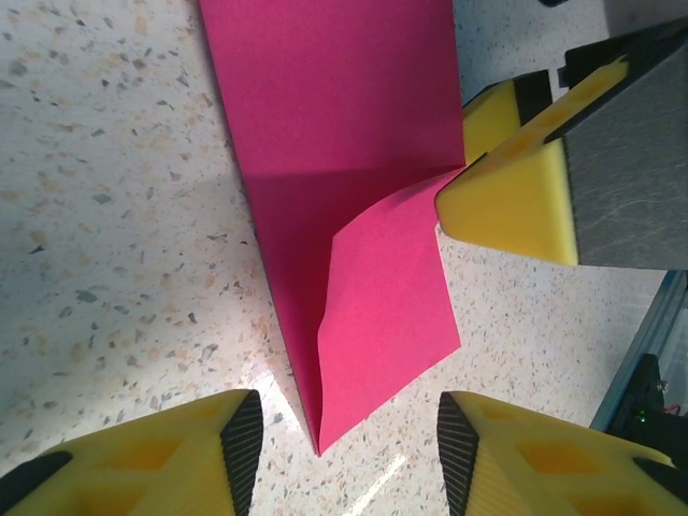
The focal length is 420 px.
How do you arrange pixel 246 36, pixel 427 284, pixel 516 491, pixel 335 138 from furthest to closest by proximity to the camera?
pixel 427 284 → pixel 335 138 → pixel 246 36 → pixel 516 491

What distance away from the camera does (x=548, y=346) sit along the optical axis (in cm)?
29.0

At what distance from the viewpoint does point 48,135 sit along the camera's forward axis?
0.105 metres

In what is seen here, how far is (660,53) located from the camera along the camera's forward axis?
0.338 ft

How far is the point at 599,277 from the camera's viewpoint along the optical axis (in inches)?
14.02

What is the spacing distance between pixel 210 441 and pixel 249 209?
89 millimetres

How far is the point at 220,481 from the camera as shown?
0.224ft

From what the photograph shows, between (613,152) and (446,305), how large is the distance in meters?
0.119

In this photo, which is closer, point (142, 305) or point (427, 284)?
point (142, 305)

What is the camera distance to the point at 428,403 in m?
0.202

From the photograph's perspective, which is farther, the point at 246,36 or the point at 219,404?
the point at 246,36

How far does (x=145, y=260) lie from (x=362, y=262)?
84 mm

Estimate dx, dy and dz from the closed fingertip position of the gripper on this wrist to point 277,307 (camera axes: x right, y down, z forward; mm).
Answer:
(-24, -17, 53)

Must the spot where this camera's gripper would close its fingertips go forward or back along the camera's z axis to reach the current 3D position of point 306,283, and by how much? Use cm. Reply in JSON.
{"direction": "forward", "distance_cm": 6.0}

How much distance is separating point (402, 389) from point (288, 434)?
0.061 meters

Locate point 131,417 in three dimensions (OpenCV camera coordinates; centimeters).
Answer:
(-5.9, 4.5, 11.6)

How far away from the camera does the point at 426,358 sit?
20.0 centimetres

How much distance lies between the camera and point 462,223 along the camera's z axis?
5.05 inches

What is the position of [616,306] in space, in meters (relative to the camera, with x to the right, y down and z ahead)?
(0.252, 0.046, 0.383)

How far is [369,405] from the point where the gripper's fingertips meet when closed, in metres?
0.088

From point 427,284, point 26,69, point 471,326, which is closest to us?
point 26,69

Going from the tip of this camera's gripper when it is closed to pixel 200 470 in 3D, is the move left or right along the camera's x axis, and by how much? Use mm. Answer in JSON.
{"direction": "left", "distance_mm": 22}

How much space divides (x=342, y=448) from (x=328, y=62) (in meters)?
0.150

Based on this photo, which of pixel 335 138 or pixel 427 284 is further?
pixel 427 284

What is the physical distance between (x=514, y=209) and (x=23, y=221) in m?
0.127

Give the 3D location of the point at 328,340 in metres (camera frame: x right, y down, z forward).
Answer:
(-0.006, 0.032, 0.160)

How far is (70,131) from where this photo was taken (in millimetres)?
108
